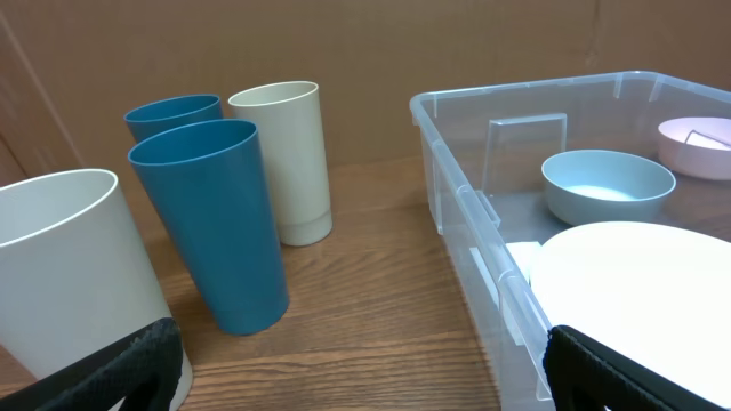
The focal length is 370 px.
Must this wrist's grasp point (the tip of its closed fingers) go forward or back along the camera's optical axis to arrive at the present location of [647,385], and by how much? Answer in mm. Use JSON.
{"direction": "back", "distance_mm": 31}

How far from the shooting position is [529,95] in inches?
16.56

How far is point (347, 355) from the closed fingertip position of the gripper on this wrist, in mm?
214

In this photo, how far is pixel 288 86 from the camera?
403mm

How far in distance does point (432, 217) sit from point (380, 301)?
0.150m

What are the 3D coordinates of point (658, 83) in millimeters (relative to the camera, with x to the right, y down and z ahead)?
(313, -132, 394)

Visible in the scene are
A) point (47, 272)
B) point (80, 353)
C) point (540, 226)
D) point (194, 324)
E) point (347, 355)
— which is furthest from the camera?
point (540, 226)

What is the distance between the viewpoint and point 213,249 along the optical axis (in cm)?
26.7

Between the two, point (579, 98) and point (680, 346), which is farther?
point (579, 98)

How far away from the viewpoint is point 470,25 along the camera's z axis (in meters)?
0.527

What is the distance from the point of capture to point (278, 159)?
1.188ft

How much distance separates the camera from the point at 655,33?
54.7 cm

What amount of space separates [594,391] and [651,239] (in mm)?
309

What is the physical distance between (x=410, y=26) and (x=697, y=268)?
0.432 m

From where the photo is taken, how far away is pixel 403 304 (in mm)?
333

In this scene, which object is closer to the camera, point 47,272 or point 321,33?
point 47,272

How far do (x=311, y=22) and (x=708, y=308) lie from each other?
52.6cm

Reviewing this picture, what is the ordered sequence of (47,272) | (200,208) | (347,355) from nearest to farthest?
(47,272) → (200,208) → (347,355)

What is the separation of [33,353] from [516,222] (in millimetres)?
414

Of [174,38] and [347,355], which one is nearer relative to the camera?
[347,355]

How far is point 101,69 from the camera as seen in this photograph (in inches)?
20.90

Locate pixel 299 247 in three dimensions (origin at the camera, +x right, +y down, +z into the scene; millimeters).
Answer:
(-77, 46, 426)

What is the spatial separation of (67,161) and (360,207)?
496 mm

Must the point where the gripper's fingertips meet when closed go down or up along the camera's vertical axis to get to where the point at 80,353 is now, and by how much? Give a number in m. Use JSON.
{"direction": "down", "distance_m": 0.046}

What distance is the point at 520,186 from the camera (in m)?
0.471

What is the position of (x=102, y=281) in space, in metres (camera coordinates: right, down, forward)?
(-0.141, 0.040, 0.196)

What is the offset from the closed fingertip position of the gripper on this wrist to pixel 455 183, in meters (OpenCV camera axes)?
(0.057, -0.049, 0.142)
